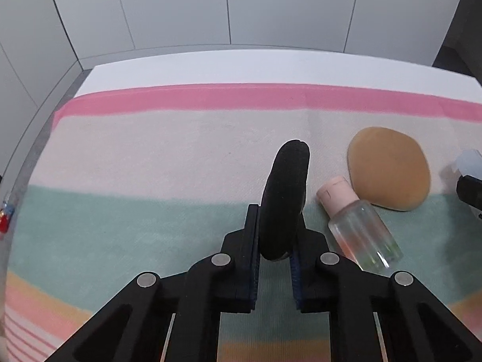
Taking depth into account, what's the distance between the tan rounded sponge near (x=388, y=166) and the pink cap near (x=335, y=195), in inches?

approx. 2 inches

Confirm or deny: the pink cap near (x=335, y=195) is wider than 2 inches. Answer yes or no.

no

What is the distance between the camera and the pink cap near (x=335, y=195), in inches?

approx. 5 inches

